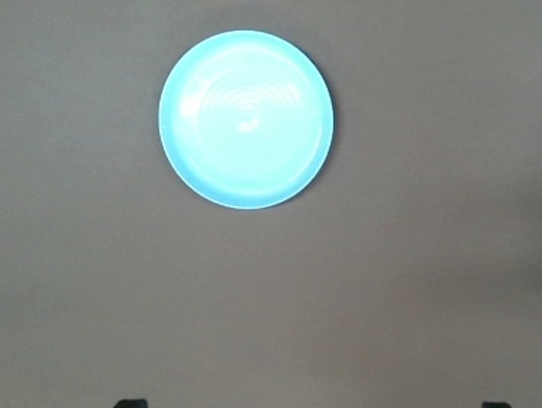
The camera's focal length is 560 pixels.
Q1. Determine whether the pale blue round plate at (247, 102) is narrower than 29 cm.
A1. Yes.

